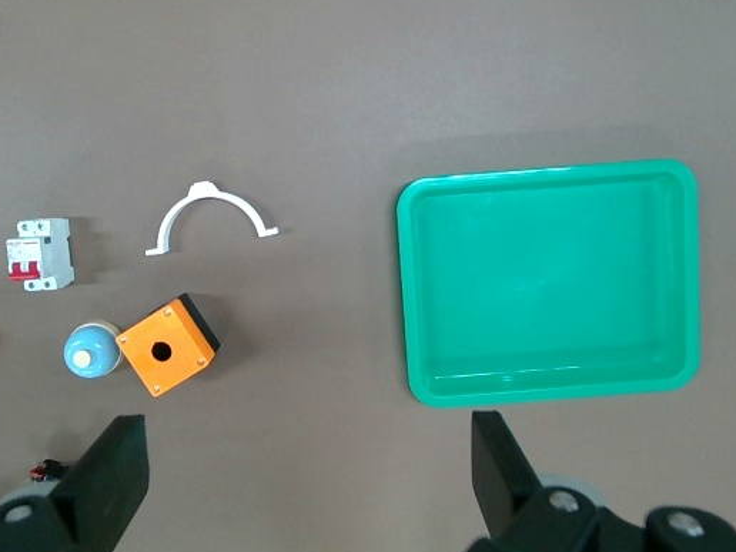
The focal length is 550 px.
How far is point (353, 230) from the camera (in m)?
0.638
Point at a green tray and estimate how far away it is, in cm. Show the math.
Location: (549, 280)
Edge pixels: (403, 294), (697, 272)
Apparent size = √((697 - 403)² + (294 - 272)²) = 295 px
Actual size ≈ 33.0 cm
Depth = focal length × actual size / apparent size = 550 × 33.0 / 295 = 61.5 cm
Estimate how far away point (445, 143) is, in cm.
62.7
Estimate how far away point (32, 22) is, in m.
0.615
